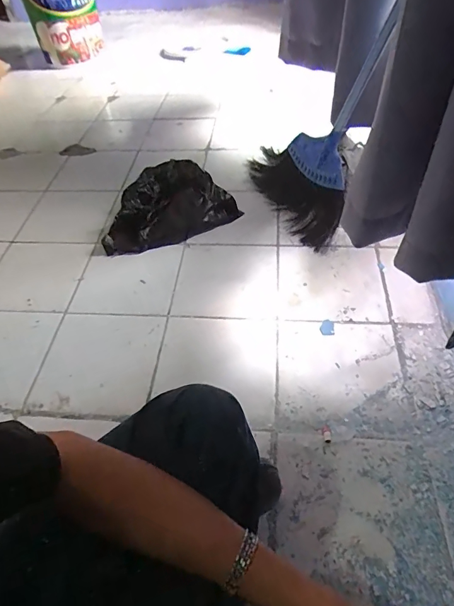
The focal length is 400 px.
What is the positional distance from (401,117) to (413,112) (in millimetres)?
17

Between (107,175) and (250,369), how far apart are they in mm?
735

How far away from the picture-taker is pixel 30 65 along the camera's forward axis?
5.991 feet

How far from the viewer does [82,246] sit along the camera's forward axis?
0.879m

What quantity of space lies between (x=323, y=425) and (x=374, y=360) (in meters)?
0.152

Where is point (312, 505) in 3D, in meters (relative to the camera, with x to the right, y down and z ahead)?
(0.109, 0.258, 0.504)

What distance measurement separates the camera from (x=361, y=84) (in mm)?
734

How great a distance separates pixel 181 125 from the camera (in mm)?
1313

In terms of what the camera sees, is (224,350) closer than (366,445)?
No

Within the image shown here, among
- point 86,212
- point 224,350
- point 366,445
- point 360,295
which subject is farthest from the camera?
point 86,212

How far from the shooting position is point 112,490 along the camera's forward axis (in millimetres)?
323

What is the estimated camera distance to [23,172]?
3.869ft

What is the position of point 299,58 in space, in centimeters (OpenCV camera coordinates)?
(20.3, -68.1, 110.1)

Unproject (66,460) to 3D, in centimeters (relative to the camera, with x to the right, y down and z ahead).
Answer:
(-12.7, 12.5, 31.3)

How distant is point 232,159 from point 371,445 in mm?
803

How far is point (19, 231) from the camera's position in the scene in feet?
2.998

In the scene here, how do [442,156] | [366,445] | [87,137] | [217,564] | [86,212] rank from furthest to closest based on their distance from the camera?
[87,137] → [86,212] → [366,445] → [442,156] → [217,564]

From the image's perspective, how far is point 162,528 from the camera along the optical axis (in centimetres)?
32.9

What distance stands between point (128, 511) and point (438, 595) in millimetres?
368

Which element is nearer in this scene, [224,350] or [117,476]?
[117,476]

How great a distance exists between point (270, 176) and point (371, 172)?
1.622ft

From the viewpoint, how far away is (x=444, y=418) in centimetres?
57.9
